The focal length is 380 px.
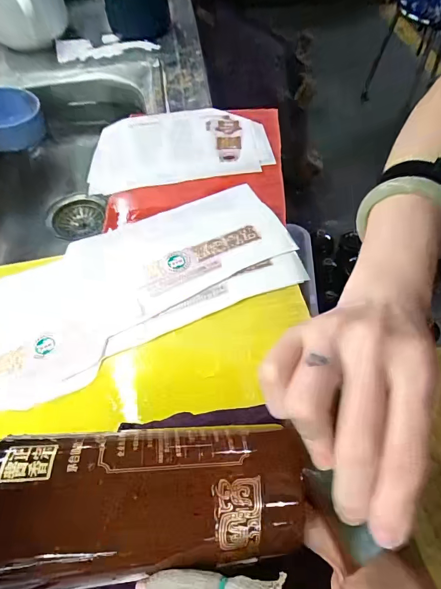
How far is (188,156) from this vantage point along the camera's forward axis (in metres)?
0.543

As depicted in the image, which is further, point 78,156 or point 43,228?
point 78,156

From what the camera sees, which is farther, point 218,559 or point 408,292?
point 408,292

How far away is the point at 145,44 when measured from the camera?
2.607 ft

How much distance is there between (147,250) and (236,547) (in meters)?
0.328

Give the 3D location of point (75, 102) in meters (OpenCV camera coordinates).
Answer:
(-0.244, -0.320, 0.757)

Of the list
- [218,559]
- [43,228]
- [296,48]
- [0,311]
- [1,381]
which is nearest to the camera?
[218,559]

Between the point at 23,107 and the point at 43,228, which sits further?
the point at 23,107

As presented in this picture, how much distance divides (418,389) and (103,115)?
0.753 m

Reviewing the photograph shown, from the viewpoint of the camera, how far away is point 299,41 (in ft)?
7.196

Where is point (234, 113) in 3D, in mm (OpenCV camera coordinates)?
(25, -250, 598)

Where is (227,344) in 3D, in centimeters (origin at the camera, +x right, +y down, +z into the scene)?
(0.9, 5.1, 35.9)

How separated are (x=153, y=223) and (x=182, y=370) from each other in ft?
0.653

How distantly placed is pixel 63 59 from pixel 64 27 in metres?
0.059

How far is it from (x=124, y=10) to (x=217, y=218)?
53.7 cm

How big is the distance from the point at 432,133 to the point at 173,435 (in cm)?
30.4

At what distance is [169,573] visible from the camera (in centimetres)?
17.6

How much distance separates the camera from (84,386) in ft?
1.167

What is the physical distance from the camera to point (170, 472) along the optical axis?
0.188 meters

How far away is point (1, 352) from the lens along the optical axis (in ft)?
1.256

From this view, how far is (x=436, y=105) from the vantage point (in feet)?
1.031

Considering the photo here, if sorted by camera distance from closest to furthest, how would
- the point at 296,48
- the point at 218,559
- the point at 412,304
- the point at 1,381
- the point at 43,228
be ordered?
the point at 218,559 → the point at 412,304 → the point at 1,381 → the point at 43,228 → the point at 296,48

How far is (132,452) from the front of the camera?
0.195 m
